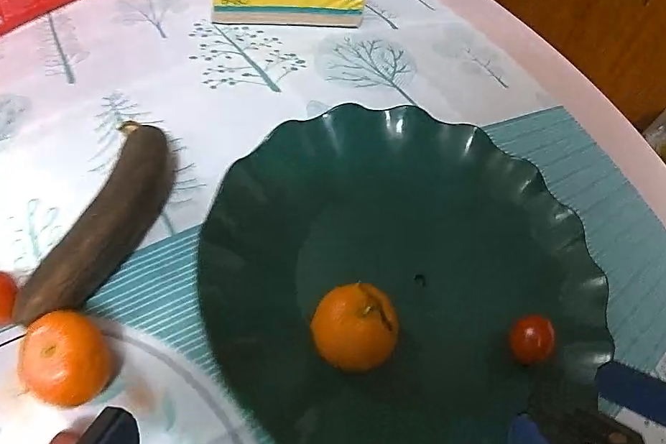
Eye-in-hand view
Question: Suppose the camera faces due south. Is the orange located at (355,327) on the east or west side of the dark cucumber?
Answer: West.

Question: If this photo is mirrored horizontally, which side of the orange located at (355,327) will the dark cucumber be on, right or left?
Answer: Right.

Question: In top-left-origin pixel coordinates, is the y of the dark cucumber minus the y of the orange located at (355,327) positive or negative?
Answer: Negative.

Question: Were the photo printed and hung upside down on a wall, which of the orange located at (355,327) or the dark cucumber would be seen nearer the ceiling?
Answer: The orange.

